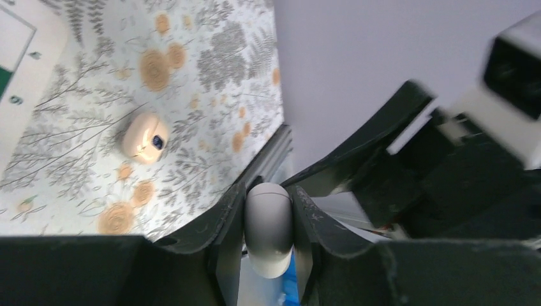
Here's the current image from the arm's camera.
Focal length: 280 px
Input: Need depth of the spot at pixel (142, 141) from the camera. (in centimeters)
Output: 28.2 centimeters
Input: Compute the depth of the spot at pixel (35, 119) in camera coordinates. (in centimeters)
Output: 21.2 centimeters
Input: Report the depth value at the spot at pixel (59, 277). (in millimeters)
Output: 31 millimeters
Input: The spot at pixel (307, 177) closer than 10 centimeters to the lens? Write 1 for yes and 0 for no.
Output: 0
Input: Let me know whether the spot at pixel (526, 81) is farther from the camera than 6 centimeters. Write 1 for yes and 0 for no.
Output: 1
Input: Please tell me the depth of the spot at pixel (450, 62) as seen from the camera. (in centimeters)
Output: 54.7 centimeters
